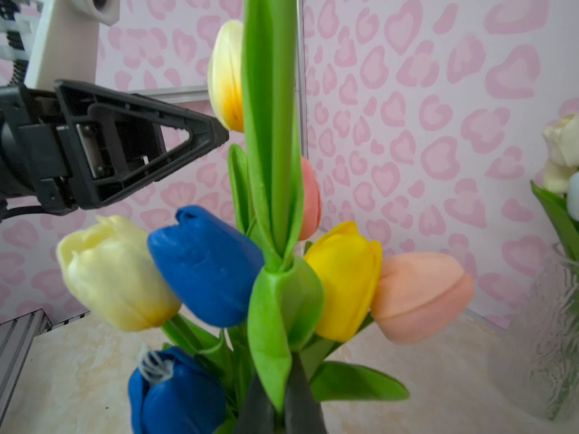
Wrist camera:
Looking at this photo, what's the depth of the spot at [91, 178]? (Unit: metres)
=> Approximately 0.13 m.
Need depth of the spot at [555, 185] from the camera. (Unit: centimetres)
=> That's 26 cm.
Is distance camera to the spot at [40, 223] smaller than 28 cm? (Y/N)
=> N
